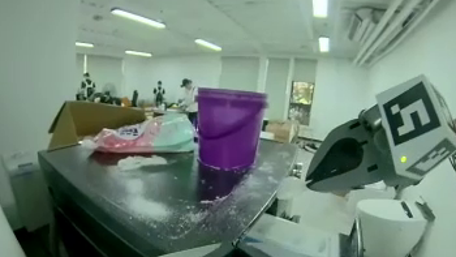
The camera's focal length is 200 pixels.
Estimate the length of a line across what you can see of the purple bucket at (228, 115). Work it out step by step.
Real size ≈ 12.8 cm
Edges: (198, 129), (259, 129)
Apparent size = 259 - 198 = 61 px
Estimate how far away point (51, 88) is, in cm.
106.5
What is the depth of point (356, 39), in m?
3.225
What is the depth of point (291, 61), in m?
4.720
